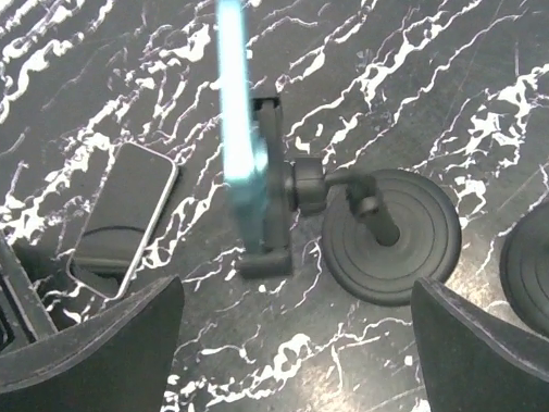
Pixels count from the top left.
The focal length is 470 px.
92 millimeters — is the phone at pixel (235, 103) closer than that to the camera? No.
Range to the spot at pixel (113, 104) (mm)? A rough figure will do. 509
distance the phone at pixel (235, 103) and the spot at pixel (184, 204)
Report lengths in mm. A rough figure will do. 336
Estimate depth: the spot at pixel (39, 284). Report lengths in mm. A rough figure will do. 495
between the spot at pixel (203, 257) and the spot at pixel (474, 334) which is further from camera spot at pixel (203, 257)
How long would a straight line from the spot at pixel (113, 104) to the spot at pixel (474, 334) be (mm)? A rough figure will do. 483
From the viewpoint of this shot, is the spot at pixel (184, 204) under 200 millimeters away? No.
